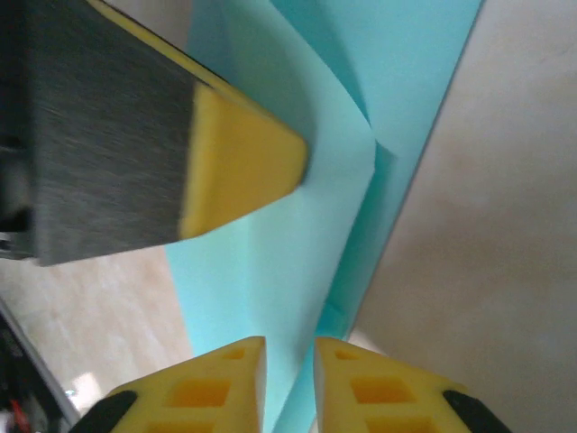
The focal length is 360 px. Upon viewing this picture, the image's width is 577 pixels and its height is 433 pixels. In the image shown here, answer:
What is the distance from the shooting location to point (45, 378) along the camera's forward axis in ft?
0.967

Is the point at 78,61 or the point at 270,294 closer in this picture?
the point at 78,61

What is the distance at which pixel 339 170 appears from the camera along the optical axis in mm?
97

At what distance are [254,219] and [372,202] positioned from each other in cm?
4.3

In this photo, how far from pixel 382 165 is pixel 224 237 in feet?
0.214

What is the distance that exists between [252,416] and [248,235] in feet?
0.216

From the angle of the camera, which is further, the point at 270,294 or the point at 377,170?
the point at 270,294

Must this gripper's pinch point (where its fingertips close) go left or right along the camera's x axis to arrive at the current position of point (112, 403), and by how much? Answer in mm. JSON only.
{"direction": "left", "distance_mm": 31}

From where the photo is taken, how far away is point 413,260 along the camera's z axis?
8.9 cm

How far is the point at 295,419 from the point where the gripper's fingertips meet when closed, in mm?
42

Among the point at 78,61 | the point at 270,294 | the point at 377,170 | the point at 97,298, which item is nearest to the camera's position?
the point at 78,61

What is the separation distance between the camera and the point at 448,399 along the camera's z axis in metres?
0.061

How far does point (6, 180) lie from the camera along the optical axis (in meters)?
0.079

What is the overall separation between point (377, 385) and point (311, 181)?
0.184ft

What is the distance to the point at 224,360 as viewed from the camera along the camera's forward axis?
7.6 centimetres

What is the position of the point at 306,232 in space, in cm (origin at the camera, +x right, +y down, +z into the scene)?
(0.5, 0.4, 10.7)

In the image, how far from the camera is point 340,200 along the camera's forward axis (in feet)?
0.323

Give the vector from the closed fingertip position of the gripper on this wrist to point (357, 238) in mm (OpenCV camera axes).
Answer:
(18, -30, 4)

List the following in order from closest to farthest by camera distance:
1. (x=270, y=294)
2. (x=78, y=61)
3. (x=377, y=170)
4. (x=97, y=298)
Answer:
(x=78, y=61) < (x=377, y=170) < (x=270, y=294) < (x=97, y=298)

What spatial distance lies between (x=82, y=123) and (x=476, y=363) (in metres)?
0.100

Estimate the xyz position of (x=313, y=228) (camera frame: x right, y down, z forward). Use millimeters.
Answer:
(7, 2, 105)

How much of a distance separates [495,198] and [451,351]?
0.126 ft

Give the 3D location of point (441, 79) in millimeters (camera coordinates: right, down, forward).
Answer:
(34, -31, 79)

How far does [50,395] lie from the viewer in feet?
0.944

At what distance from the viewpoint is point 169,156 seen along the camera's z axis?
0.073 metres

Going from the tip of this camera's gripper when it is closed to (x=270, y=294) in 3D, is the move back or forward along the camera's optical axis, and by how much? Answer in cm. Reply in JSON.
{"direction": "forward", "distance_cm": 2.6}
